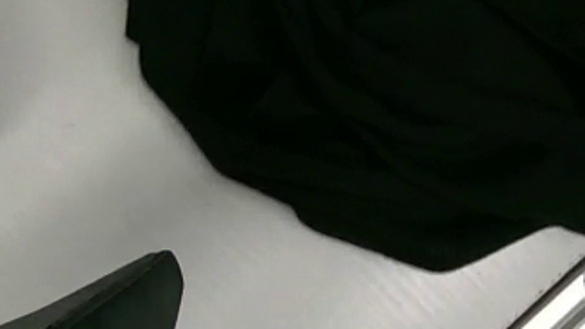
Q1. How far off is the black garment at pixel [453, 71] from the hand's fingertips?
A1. I'd put it at 5.0 inches.

